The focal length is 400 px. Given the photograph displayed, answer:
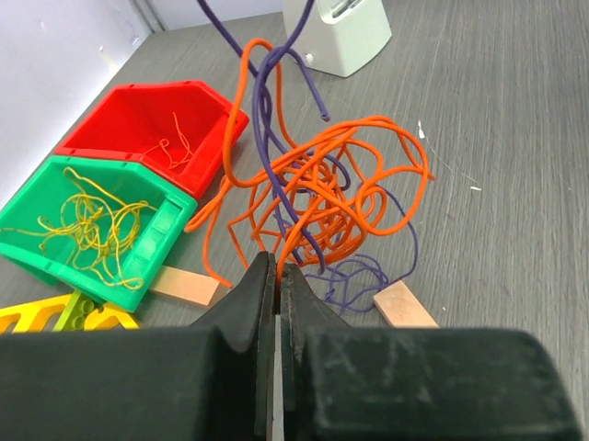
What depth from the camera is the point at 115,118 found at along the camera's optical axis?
48.0cm

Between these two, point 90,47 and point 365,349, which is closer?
point 365,349

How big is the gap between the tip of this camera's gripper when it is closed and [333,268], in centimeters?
18.3

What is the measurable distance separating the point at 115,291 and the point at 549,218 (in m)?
0.345

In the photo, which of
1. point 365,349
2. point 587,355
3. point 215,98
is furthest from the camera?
point 215,98

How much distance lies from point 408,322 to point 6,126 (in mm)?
622

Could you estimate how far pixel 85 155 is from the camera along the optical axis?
405mm

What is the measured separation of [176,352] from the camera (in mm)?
33

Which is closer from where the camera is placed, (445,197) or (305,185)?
(305,185)

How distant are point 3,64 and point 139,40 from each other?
0.904 feet

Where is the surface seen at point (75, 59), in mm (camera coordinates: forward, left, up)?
(659, 370, 272)

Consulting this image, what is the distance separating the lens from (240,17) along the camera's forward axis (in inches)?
26.58

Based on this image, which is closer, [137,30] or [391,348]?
[391,348]

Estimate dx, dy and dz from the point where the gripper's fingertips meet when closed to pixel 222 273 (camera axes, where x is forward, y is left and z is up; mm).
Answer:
(213, 60, -30)

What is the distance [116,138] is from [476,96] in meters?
0.409

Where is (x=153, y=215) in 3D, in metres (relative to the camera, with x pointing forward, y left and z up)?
(0.405, 0.145, 0.005)

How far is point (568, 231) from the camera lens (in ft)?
0.938

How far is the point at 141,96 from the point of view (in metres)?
0.469

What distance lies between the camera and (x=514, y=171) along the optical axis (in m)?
0.330

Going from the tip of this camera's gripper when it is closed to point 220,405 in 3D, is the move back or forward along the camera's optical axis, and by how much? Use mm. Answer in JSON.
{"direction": "back", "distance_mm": 110}

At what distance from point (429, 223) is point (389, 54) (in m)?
0.255

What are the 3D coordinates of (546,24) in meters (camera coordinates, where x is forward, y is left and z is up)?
(0.425, -0.268, 0.209)

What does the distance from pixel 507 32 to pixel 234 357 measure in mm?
510

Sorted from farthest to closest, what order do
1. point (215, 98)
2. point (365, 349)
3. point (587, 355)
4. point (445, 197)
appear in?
point (215, 98)
point (445, 197)
point (587, 355)
point (365, 349)

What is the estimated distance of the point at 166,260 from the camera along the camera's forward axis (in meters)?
0.391

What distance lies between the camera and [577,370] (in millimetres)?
235

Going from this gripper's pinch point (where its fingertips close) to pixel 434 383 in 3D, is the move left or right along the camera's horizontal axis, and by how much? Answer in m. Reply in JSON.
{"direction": "right", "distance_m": 0.017}
